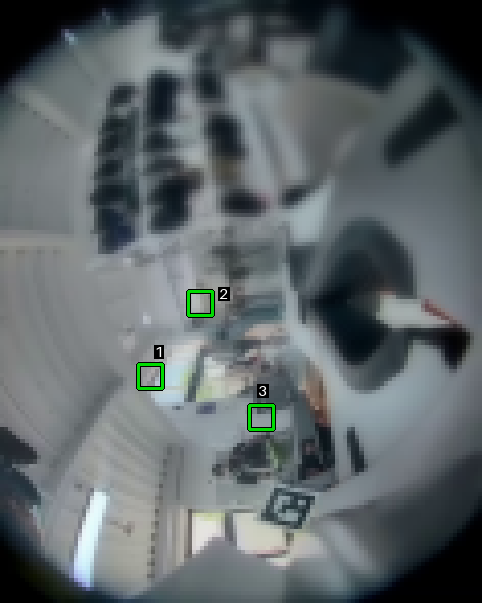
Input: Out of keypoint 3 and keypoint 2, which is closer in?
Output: keypoint 3
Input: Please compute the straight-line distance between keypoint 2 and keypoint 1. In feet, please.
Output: 10.5 ft
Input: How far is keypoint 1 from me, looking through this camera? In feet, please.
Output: 13.6 ft
